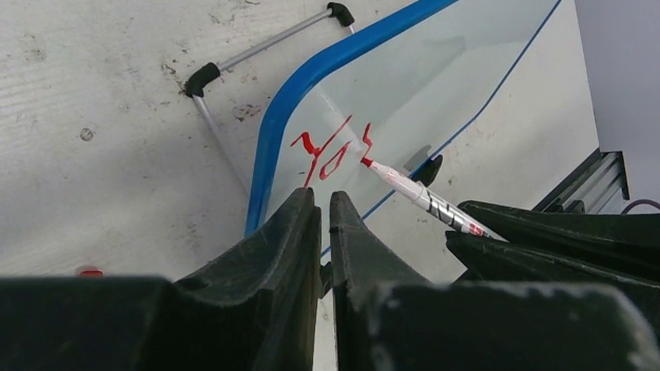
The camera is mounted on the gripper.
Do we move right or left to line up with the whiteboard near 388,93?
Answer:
Confirmed: right.
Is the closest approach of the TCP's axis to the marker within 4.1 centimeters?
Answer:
Nope.
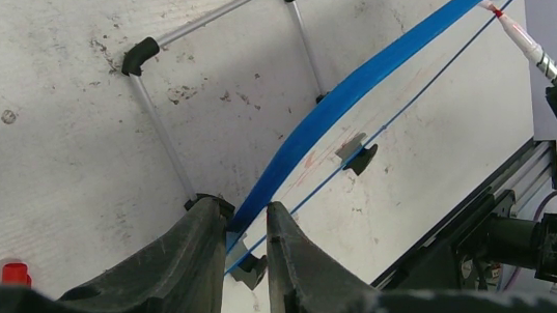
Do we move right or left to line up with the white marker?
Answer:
Confirmed: right.
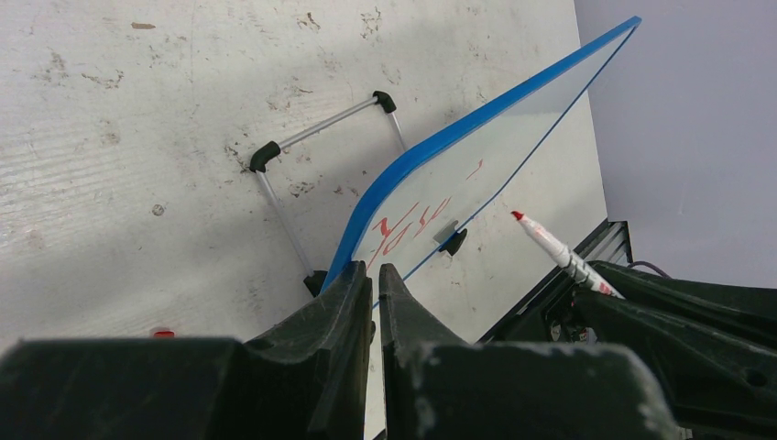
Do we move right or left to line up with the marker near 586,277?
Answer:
Confirmed: right.
